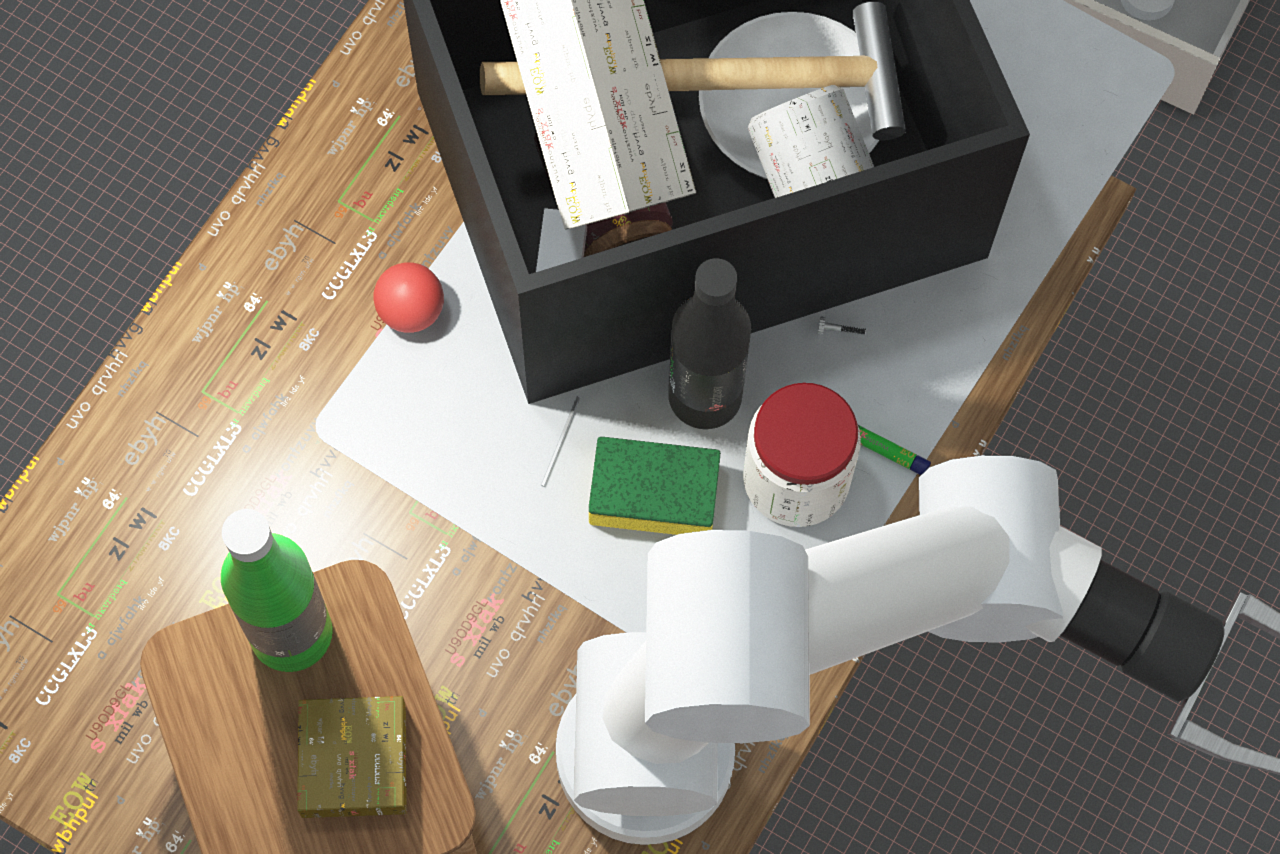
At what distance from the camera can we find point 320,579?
5.832 feet

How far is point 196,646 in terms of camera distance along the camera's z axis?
5.771ft

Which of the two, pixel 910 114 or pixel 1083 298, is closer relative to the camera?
pixel 910 114

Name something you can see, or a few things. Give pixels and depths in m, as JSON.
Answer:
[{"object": "bottle", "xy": [709, 349], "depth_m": 1.822}, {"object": "sponge", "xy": [653, 486], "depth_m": 1.910}]

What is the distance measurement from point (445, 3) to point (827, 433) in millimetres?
458

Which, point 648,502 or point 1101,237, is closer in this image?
point 648,502

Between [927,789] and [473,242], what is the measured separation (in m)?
0.947

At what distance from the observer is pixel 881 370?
1984 millimetres

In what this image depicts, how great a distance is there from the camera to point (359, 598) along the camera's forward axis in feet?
5.817

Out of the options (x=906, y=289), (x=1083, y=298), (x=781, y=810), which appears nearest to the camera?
(x=906, y=289)

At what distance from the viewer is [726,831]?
1.850 m

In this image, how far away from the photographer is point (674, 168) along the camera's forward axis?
6.180 feet

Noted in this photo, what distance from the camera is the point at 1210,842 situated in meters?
2.615

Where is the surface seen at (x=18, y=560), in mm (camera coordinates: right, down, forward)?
(-489, 105, 1921)

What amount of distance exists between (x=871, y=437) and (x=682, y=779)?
36.8cm

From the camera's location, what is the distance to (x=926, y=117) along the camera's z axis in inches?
79.60

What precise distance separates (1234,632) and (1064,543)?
1000 mm

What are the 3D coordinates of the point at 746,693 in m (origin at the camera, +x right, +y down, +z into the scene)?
(0.065, 0.162, 1.489)
